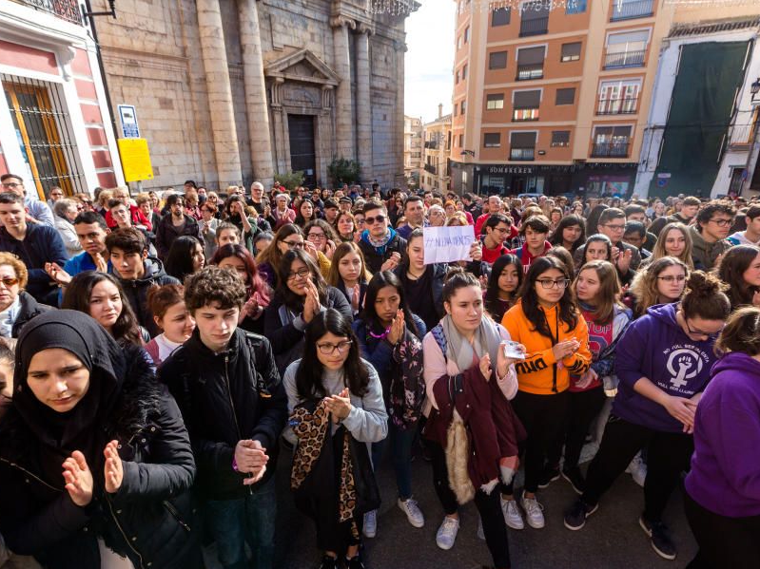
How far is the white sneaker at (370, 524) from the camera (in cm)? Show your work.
Opposite edges: (370, 511), (370, 538)
True size across the line of sight: about 21.2 cm
Size in pixels = 538 - 511 = 27 px
Focal length: about 390 px
Distance from the camera = focal length * true size / size in pixels = 390 * 21.2 / 27 = 306.2 cm
